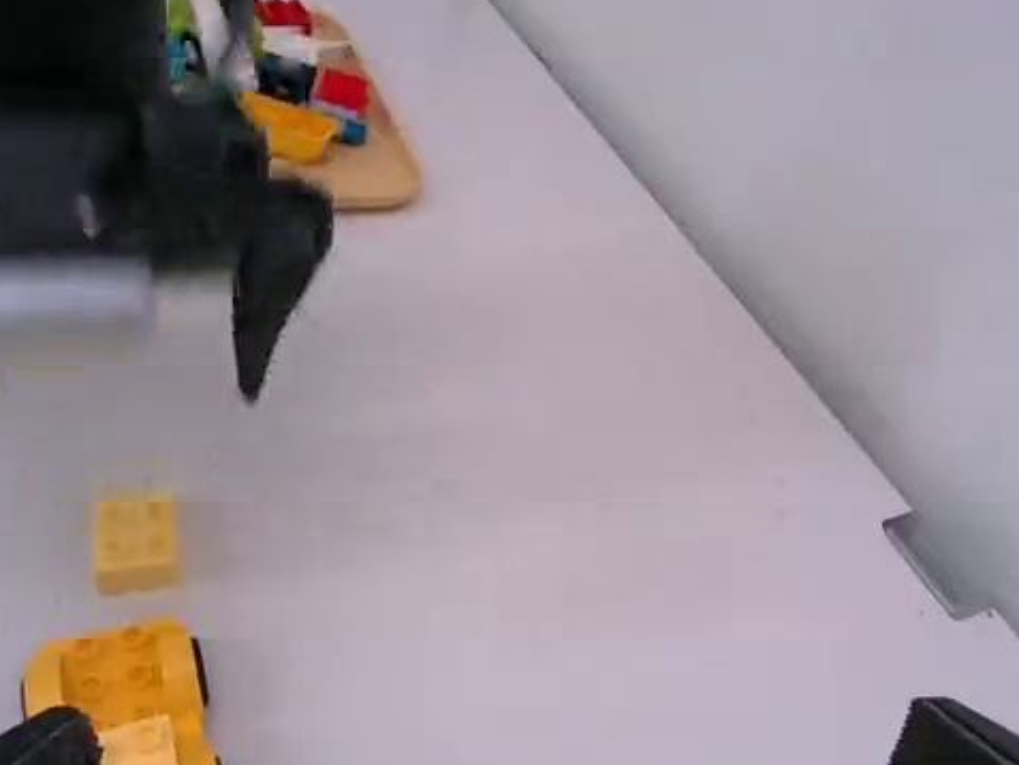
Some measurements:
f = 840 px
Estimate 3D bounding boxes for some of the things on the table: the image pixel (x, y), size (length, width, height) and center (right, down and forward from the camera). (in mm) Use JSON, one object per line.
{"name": "yellow toy block", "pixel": [135, 545], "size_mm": [36, 32, 18], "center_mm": [-155, 68, 344]}

